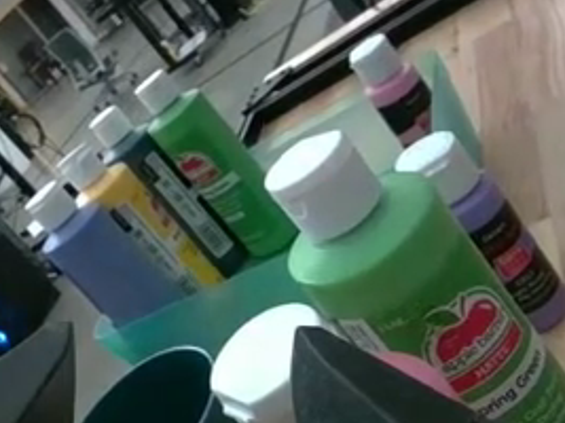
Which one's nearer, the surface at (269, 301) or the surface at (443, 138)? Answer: The surface at (443, 138).
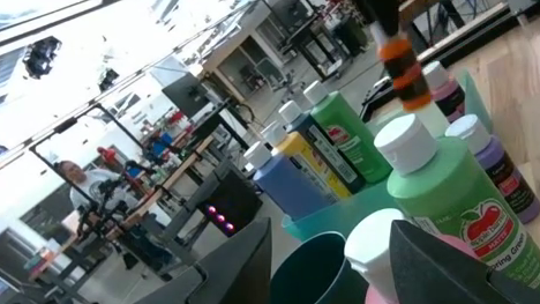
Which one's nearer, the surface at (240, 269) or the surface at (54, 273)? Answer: The surface at (240, 269).
